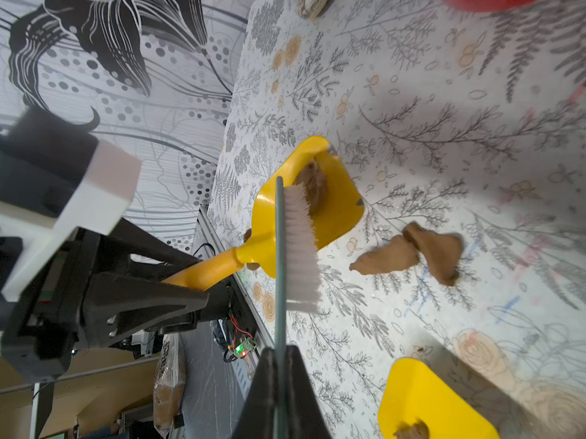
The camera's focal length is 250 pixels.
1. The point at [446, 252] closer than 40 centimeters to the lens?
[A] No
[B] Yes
B
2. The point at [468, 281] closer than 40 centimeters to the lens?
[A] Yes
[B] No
A
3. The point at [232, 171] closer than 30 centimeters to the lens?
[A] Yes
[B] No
B
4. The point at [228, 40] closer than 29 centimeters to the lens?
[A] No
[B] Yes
A
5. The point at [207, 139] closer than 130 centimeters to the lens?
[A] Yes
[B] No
A
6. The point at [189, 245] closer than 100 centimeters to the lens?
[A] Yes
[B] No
A
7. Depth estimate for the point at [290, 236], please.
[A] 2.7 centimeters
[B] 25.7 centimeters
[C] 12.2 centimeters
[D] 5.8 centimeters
C
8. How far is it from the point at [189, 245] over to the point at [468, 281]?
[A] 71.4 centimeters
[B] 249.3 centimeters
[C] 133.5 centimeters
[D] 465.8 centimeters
A
